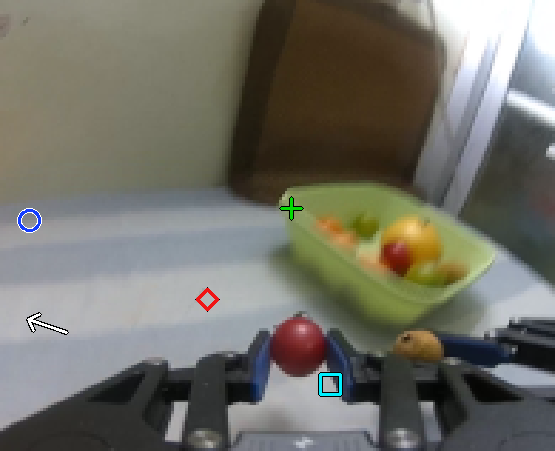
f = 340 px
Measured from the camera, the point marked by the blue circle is 0.294 m away.
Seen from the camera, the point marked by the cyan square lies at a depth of 0.192 m.
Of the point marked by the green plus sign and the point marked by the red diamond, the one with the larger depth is the point marked by the green plus sign.
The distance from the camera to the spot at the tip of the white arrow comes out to 0.183 m.
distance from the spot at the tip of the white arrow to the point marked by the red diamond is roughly 0.140 m
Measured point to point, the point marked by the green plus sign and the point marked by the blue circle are 0.283 m apart.
